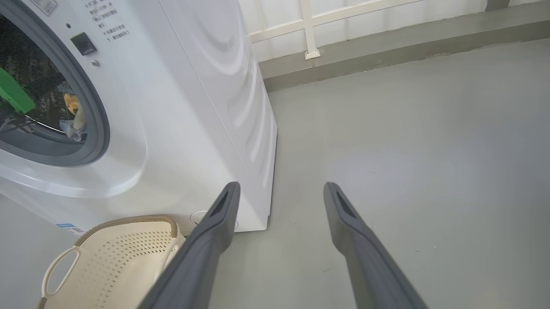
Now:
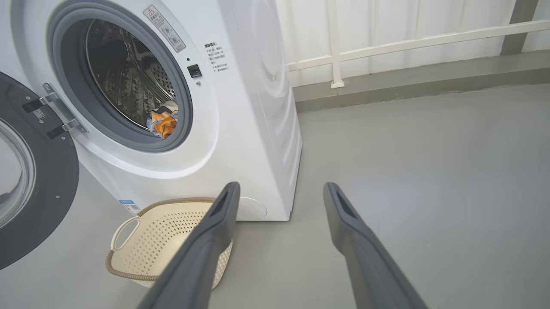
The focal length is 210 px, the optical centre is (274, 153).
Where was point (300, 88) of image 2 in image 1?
[270, 61]
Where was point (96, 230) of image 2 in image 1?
[43, 256]
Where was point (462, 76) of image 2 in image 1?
[449, 35]
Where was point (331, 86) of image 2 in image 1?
[306, 56]
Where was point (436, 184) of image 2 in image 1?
[436, 166]
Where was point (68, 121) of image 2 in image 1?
out of view
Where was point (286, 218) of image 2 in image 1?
[262, 226]
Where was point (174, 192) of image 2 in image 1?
[117, 211]
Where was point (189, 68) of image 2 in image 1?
[74, 40]
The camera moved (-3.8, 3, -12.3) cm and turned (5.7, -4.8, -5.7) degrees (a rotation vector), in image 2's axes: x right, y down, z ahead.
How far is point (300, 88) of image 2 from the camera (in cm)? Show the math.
In image 1: (270, 61)
Lens distortion: small
Corrected for the turn = (270, 61) rotated by (-5.7, 4.8, 5.7) degrees = (295, 86)
Disparity in x = 295 - 300 = -5 px, too small to triangulate
Estimated depth ≈ 118.5 cm
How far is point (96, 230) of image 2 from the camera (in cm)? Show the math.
In image 1: (43, 256)
Lens distortion: too large to triangulate
Estimated depth ≈ 78.6 cm
